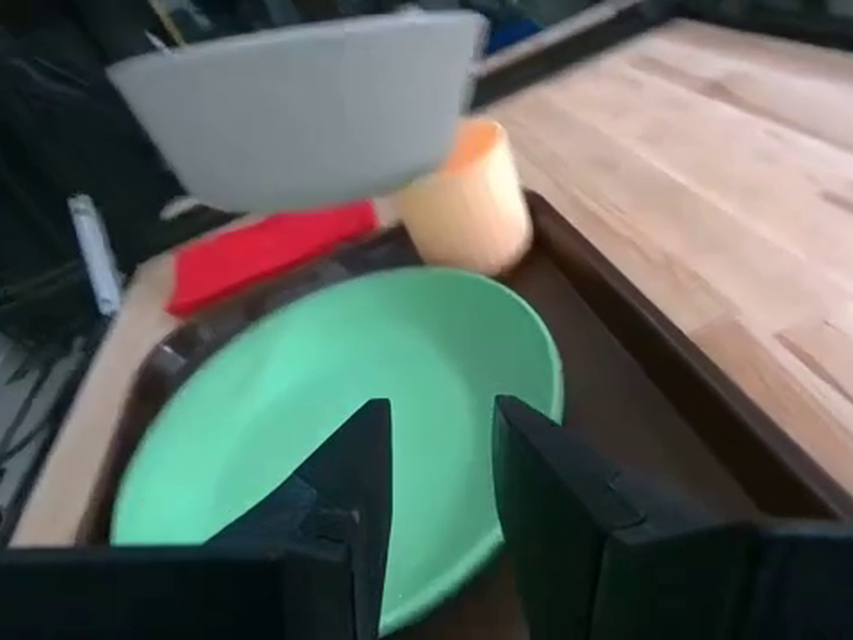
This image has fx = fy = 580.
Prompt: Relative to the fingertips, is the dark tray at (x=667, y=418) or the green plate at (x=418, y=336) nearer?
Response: the dark tray

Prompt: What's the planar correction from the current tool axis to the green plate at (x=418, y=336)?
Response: right 0.012 m, then down 0.087 m

